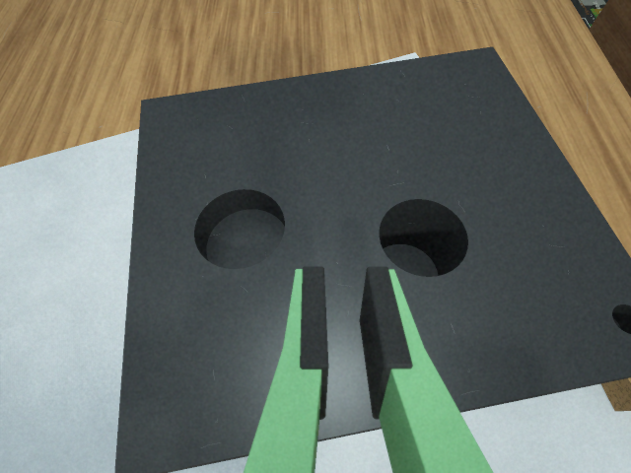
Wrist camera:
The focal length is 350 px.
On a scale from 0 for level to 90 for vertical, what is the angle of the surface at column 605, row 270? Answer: Around 0 deg.
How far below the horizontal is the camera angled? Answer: Around 62 deg.
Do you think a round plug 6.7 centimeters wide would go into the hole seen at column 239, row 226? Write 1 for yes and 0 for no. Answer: 0
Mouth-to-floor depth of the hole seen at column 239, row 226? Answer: Around 1.6 centimeters.
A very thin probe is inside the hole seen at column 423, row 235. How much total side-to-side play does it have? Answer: Around 3.3 centimeters.
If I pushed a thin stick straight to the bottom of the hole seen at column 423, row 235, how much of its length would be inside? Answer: Around 4.1 centimeters.
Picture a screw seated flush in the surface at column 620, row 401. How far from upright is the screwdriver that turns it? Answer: Around 90 deg.
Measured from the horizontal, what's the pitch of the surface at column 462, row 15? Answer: Around 0 deg.
